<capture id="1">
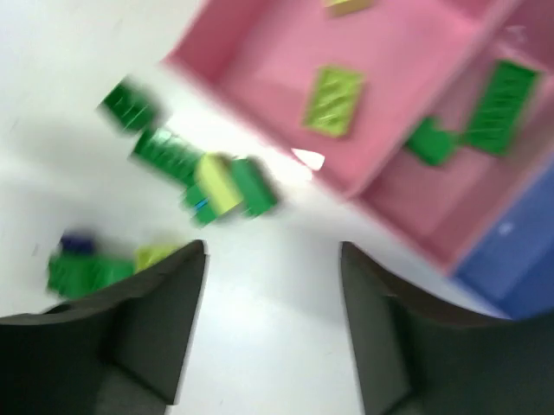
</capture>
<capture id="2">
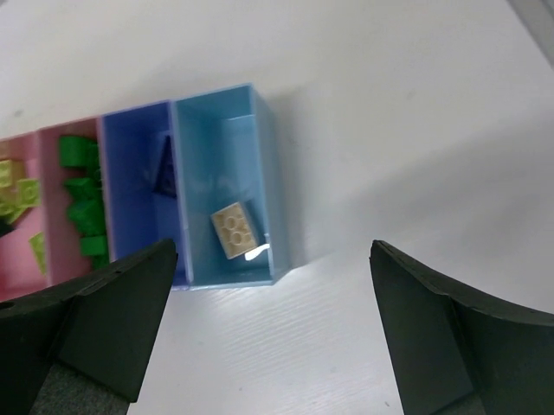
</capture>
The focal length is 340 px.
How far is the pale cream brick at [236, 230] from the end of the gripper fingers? The fingertips are 7.0 inches from the pale cream brick at [236, 230].
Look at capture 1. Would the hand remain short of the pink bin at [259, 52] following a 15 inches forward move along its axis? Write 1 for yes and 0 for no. 0
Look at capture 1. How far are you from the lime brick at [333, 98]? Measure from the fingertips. Roughly 5.7 inches.
